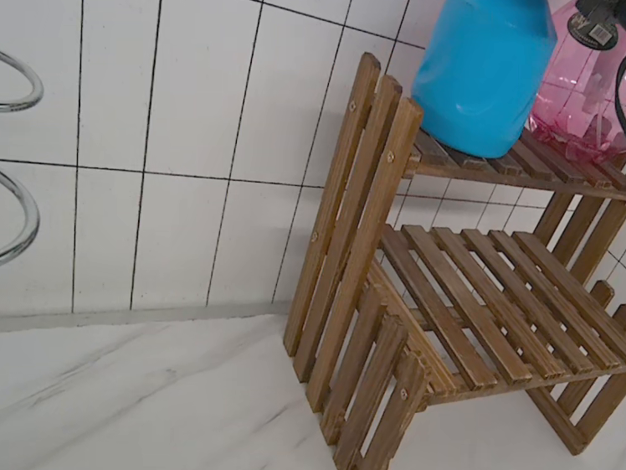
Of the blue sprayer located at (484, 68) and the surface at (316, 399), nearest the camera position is the blue sprayer located at (484, 68).
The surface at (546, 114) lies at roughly 0.497 metres from the camera.
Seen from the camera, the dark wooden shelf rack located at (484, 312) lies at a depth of 0.481 metres.
